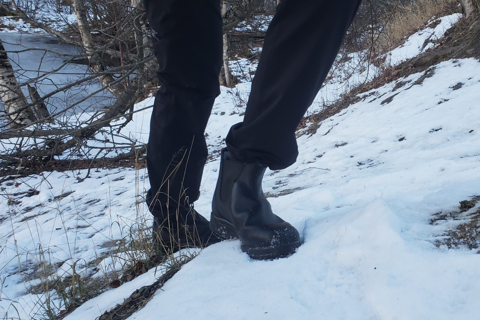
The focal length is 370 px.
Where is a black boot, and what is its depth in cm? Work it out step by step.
Location: (249, 212)
Edges: (221, 155), (278, 256)
Span in pixels = sqrt((278 - 221)^2 + (256 - 155)^2) = 116 px
True span ≈ 27.1 cm
Distance from the camera = focal length * true span / span in pixels = 370 * 27.1 / 116 = 86.4 cm
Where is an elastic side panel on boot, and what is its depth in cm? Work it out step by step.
Location: (229, 177)
Edges: (222, 199), (234, 161)
Span in pixels = sqrt((234 - 222)^2 + (199 - 161)^2) = 40 px
True span ≈ 9.7 cm
Distance from the camera = focal length * true span / span in pixels = 370 * 9.7 / 40 = 89.7 cm
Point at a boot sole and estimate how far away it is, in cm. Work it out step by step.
Location: (251, 251)
Edges: (210, 225), (290, 255)
Span in pixels = sqrt((290 - 210)^2 + (255 - 225)^2) = 85 px
True span ≈ 18.7 cm
Distance from the camera = focal length * true span / span in pixels = 370 * 18.7 / 85 = 81.4 cm
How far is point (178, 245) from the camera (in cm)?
97.2
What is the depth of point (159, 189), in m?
0.92
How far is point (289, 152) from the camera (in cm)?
81.3
